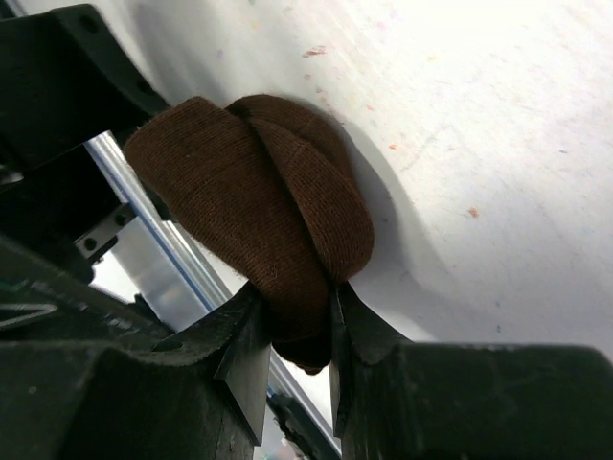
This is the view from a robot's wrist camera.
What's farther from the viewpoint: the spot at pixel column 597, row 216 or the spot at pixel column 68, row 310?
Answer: The spot at pixel column 68, row 310.
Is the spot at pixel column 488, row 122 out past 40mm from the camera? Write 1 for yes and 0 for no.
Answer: 1
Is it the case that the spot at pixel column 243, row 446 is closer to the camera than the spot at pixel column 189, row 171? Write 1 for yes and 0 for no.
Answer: 1
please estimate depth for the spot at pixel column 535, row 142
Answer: 77mm.
